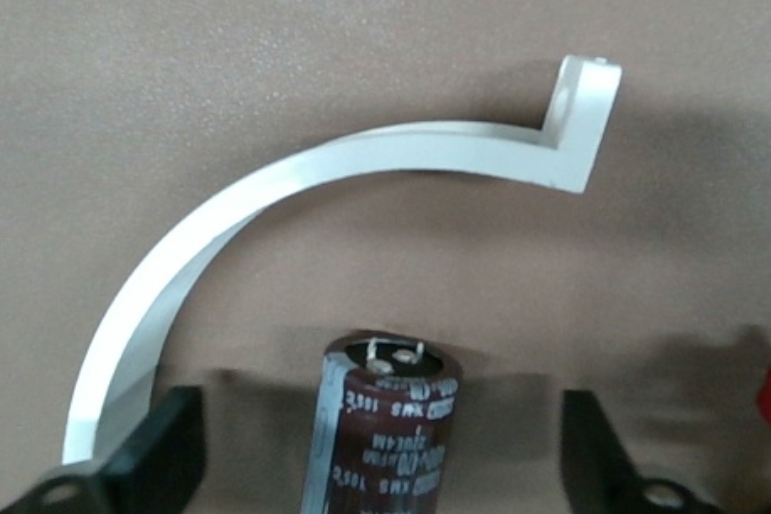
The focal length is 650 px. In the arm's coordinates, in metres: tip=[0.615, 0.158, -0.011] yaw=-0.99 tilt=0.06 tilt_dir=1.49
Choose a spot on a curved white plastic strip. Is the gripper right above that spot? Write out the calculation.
Curved white plastic strip: pixel (554, 157)
Spot straight below the gripper: (381, 429)
Error right in the picture ≈ 0.039 m
Error up in the picture ≈ 0.068 m
Picture right, in the arm's axes = (cos(yaw), sin(yaw)) = (cos(-0.99), sin(-0.99)) = (0.549, -0.836)
Picture up, in the arm's axes = (-sin(yaw), cos(yaw)) = (0.836, 0.549)
Move = error right × picture right + error up × picture up = 0.039 × (0.549, -0.836) + 0.068 × (0.836, 0.549) = (0.078, 0.005) m
New position = tip + move = (0.615, 0.158) + (0.078, 0.005) = (0.693, 0.163) m
Length of the move = √(0.078² + 0.005²) = 0.078 m
Lined up (within 0.02 m)? 0.078 ≥ 0.02, so no
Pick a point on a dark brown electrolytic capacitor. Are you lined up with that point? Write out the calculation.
Dark brown electrolytic capacitor: pixel (389, 386)
Spot straight below the gripper: (381, 429)
Error right in the picture ≈ 0.006 m
Error up in the picture ≈ 0.024 m
Picture right, in the arm's axes = (cos(yaw), sin(yaw)) = (cos(-0.99), sin(-0.99)) = (0.549, -0.836)
Picture up, in the arm's axes = (-sin(yaw), cos(yaw)) = (0.836, 0.549)
Move = error right × picture right + error up × picture up = 0.006 × (0.549, -0.836) + 0.024 × (0.836, 0.549) = (0.023, 0.008) m
New position = tip + move = (0.615, 0.158) + (0.023, 0.008) = (0.638, 0.166) m
Length of the move = √(0.023² + 0.008²) = 0.024 m
Lined up (within 0.02 m)? 0.024 ≥ 0.02, so no
